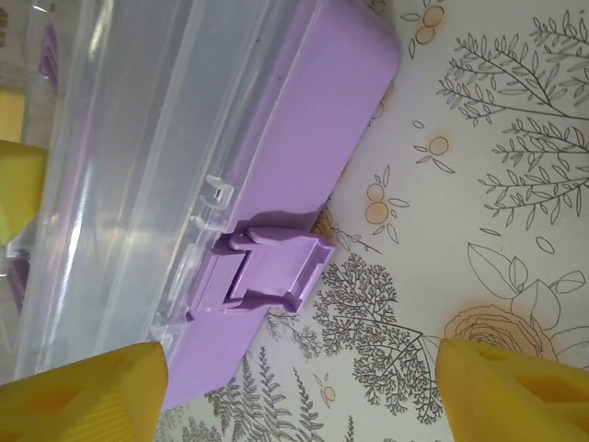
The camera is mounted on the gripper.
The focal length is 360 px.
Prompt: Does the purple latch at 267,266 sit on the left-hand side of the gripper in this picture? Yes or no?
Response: yes

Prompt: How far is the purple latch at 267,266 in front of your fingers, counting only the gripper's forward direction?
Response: 7.4 cm

